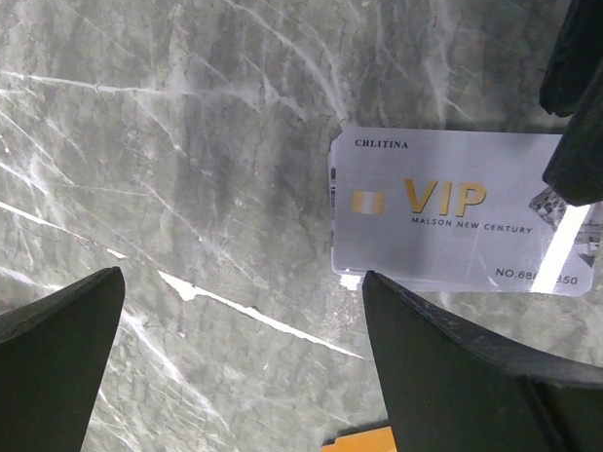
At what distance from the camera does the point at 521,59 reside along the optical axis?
5.49 inches

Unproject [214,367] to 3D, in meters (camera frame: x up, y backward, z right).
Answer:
(-0.071, -0.205, -0.043)

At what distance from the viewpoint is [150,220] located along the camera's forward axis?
18.8 cm

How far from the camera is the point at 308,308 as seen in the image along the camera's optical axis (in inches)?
7.22

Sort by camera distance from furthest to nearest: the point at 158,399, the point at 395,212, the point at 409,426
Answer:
the point at 158,399, the point at 395,212, the point at 409,426

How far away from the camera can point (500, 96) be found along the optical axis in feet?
0.472

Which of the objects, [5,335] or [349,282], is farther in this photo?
[349,282]

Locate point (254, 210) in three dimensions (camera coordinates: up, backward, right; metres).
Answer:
(0.006, -0.175, -0.020)

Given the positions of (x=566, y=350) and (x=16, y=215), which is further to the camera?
(x=16, y=215)

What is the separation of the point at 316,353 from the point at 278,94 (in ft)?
0.368

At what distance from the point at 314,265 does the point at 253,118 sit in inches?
2.54

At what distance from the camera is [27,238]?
0.208 m

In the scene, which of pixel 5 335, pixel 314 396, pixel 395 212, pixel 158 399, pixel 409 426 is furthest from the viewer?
pixel 158 399

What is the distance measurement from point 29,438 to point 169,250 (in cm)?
11.2

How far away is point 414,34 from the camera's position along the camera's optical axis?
0.470ft

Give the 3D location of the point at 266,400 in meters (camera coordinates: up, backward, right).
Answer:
(-0.086, -0.205, -0.018)

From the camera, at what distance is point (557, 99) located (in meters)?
0.134

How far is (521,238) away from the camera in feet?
0.495

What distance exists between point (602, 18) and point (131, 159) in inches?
6.56

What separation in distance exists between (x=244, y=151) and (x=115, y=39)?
7.0 centimetres

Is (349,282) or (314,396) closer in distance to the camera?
(349,282)

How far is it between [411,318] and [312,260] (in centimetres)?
7.4

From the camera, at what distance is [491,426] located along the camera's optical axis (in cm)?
7.1
